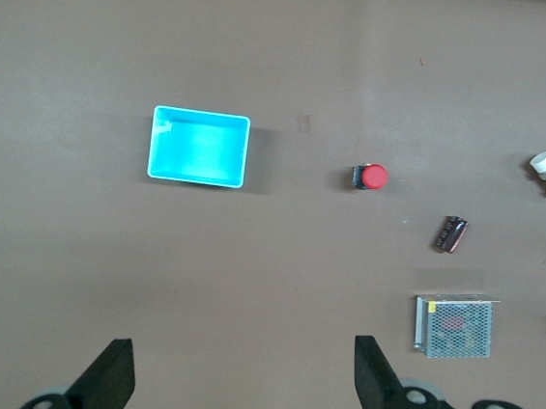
the surface at (x=209, y=107) range from camera:
62.9 centimeters
the red button at (x=372, y=176) distance to camera:
56.9 centimeters
nearer to lens (the surface at (x=372, y=406) / the surface at (x=102, y=84)):
the surface at (x=372, y=406)
depth order the surface at (x=334, y=304) vs the surface at (x=411, y=393) - farther:
the surface at (x=334, y=304)
